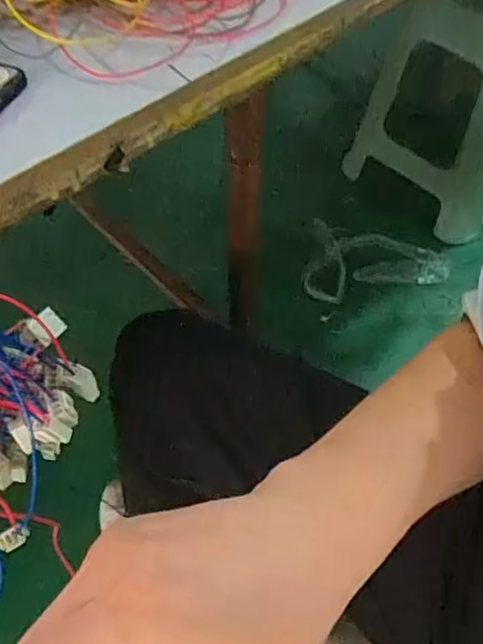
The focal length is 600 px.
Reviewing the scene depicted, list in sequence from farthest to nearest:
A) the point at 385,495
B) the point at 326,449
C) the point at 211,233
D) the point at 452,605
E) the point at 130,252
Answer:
the point at 211,233 > the point at 130,252 > the point at 452,605 > the point at 326,449 > the point at 385,495

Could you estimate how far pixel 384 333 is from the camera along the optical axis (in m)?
1.261

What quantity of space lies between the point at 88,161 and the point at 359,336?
3.037 ft

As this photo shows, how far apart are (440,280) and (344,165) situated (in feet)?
1.172

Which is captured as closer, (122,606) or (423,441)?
(122,606)

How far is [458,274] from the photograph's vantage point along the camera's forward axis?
1.293 meters

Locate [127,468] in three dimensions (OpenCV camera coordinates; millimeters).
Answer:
(-131, 168, 680)

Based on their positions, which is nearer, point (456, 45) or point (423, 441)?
point (423, 441)

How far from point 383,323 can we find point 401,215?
0.334m

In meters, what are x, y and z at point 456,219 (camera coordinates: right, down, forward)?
(0.493, -0.236, 1.401)

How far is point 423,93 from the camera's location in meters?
1.244

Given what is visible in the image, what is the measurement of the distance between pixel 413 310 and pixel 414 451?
1.045 meters

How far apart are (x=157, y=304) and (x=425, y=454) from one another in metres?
0.815

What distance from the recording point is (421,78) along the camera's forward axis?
119.1cm

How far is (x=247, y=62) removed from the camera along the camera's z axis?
45.2cm

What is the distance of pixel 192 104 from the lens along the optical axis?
43.4cm

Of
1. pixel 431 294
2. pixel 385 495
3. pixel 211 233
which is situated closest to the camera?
pixel 385 495

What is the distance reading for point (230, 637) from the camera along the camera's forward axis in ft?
0.567

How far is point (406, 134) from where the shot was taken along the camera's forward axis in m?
1.385

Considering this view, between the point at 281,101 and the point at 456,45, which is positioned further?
the point at 281,101

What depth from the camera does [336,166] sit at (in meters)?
1.419

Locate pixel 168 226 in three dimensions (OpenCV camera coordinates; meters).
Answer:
(-0.137, -0.177, 1.108)

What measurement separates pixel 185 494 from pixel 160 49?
1.386ft
